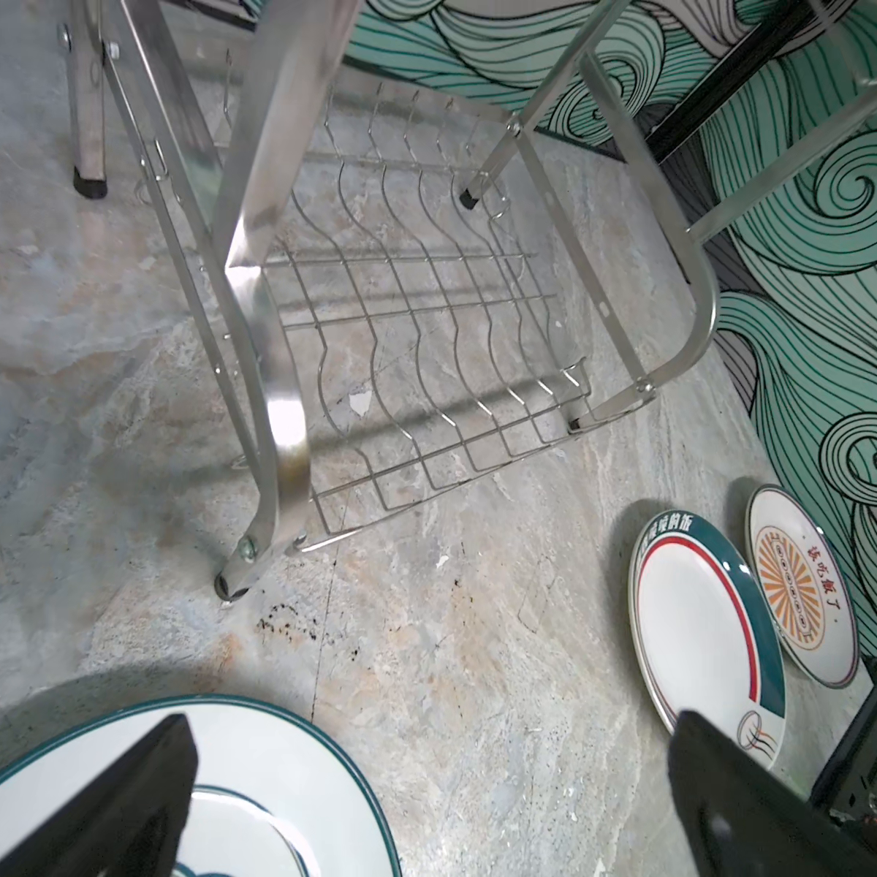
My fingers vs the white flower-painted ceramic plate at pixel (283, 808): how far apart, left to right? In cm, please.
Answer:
6.8 cm left or so.
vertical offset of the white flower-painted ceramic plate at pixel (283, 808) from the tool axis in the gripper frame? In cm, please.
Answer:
The gripper should go 15.5 cm down.
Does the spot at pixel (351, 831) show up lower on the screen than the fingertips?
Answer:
Yes.
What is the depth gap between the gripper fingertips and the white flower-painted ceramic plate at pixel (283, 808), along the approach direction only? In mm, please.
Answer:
75 mm more.
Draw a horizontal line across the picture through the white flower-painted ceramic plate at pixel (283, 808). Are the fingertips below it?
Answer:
No.
